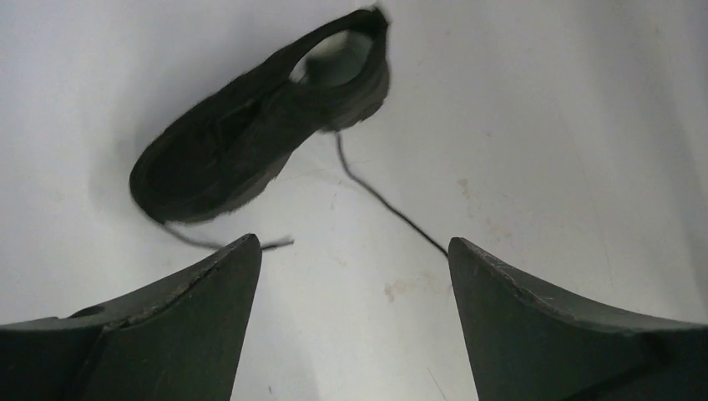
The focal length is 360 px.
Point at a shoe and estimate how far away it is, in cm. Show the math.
Location: (209, 163)
Edge pixels: (143, 209), (385, 38)
Apparent span = sqrt((385 - 143)**2 + (209 - 38)**2) = 296 px
Physical span ~ 25.5 cm
Distance = focal length * physical span / apparent span = 360 * 25.5 / 296 = 31.0 cm
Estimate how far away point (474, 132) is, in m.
0.434
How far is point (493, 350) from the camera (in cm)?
10.1
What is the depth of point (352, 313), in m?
0.382
